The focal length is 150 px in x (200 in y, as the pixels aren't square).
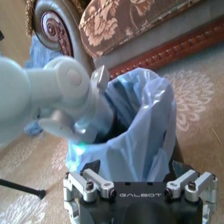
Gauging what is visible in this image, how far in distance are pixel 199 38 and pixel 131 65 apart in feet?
1.224

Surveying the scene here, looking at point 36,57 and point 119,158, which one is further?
point 36,57

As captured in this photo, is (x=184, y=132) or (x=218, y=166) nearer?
(x=218, y=166)

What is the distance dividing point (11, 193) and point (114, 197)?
100.1 cm

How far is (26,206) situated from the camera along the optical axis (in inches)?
29.22

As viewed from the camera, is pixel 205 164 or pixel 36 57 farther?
pixel 36 57

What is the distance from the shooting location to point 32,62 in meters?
1.548

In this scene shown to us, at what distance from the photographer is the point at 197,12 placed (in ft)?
2.220

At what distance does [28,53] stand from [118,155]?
2343 mm

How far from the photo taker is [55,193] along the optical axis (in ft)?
2.308

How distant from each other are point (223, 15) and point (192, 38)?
145 mm

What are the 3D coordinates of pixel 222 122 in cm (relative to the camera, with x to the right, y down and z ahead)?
(38.1, 2.6, 48.8)

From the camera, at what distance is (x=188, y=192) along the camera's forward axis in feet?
0.389

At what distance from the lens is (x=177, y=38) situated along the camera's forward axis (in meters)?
0.758

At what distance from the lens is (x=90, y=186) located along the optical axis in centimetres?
12.8

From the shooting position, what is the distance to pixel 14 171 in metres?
1.108

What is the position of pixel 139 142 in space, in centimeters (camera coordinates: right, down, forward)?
(4.6, 3.9, 25.0)

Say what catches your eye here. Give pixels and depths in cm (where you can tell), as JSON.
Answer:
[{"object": "sofa", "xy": [130, 19], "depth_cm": 71.6}, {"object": "garbage bag", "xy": [138, 131], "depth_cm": 25.1}, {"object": "trash bin", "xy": [176, 149]}]
